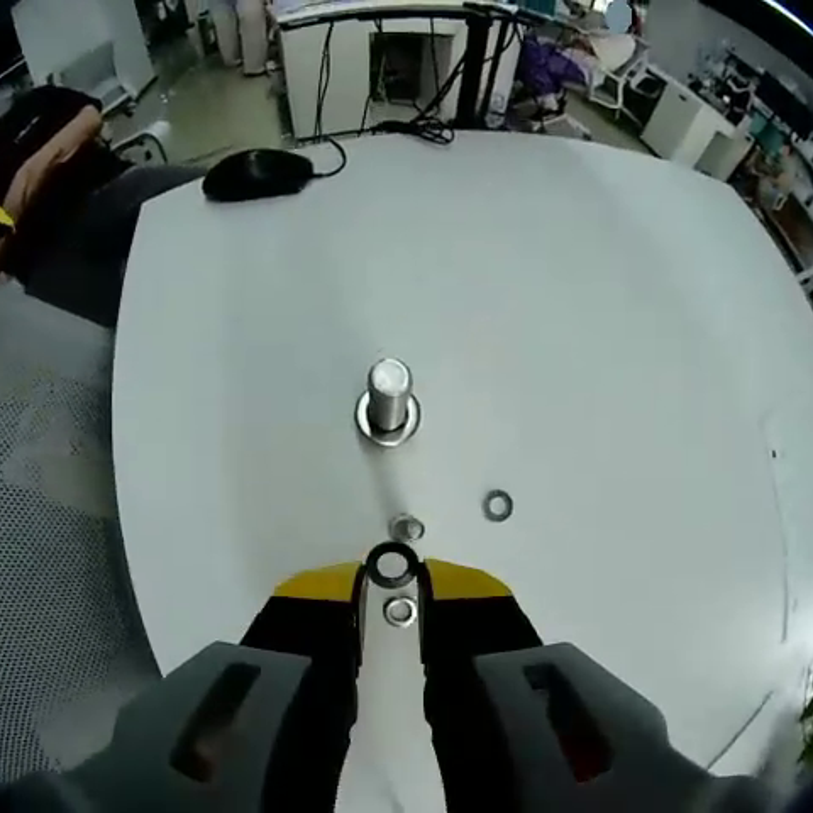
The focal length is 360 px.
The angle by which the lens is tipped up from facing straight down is 19°.
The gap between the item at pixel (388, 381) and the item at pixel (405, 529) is 4.5 cm.
